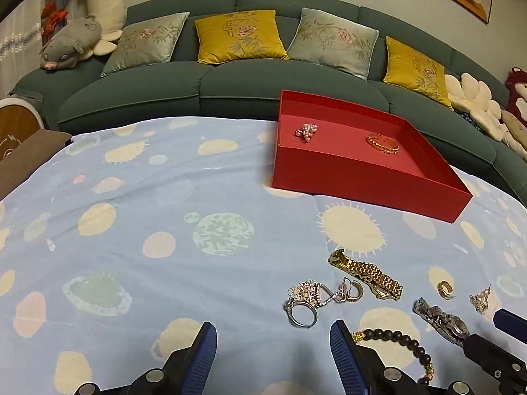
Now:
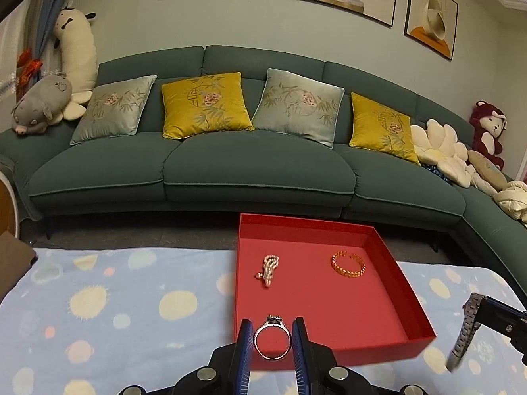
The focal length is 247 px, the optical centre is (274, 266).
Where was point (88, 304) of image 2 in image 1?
[125, 153]
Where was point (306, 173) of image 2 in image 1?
[341, 95]
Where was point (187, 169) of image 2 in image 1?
[223, 85]
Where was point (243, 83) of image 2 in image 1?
[278, 20]
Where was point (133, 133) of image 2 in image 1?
[167, 61]
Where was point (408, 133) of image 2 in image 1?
[442, 80]
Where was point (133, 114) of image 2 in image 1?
[166, 45]
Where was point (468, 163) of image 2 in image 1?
[501, 122]
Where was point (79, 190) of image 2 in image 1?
[113, 108]
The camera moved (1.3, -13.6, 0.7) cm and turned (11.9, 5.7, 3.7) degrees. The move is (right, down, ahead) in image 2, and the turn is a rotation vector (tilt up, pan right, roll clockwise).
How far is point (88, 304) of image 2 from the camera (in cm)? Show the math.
Match in image 1: (125, 153)
Lens distortion: too large to triangulate
Depth by eye ≈ 26.2 cm
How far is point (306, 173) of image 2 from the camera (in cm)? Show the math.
Match in image 1: (341, 95)
Lens distortion: too large to triangulate
Depth by eye ≈ 81.9 cm
